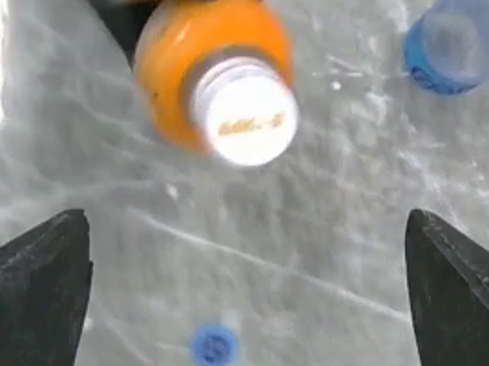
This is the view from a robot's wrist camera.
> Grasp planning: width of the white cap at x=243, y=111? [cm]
2.9 cm, roughly.
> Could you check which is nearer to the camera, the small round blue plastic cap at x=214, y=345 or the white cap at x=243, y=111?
It looks like the white cap is nearer.
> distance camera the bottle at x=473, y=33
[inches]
Estimated at 17.0 in.
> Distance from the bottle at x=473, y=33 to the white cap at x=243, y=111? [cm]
Somewhere around 26.0 cm.
